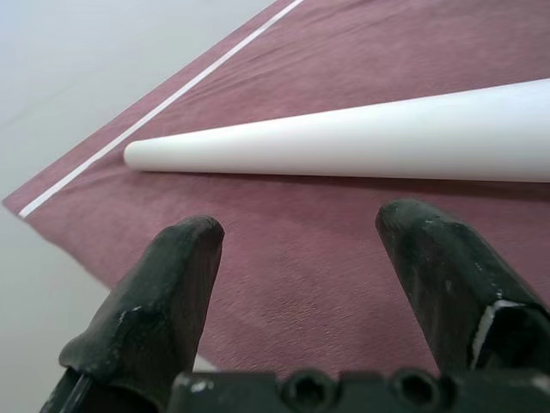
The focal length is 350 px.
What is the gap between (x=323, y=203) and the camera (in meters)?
0.188

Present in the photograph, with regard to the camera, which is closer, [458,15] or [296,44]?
[458,15]

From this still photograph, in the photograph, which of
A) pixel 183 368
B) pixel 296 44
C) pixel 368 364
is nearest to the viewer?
pixel 183 368

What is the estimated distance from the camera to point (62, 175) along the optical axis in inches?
16.74

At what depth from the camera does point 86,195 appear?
1.108 feet

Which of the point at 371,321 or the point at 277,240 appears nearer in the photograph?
the point at 371,321

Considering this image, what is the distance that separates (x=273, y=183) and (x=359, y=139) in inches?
3.03

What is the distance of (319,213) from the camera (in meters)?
0.182

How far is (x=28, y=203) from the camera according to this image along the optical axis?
1.276ft

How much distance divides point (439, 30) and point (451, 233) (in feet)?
1.061

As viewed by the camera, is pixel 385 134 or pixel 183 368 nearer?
pixel 183 368

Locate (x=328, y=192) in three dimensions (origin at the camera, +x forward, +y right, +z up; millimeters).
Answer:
(193, 30, 6)

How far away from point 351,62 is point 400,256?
305 mm

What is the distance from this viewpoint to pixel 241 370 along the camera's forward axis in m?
0.133

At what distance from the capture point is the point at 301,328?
5.31 inches

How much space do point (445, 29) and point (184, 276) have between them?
0.351 metres

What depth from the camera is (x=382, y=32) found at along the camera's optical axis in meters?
0.378

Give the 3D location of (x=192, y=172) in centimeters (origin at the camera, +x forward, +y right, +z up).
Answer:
(28.3, -6.8, 2.4)

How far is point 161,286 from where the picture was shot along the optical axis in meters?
0.062

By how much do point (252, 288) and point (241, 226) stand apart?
0.047 metres

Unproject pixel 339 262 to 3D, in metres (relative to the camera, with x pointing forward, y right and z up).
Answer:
(0.152, 0.028, -0.026)

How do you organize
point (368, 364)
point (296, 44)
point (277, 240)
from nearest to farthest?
point (368, 364), point (277, 240), point (296, 44)

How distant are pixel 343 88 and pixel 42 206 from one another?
12.87 inches
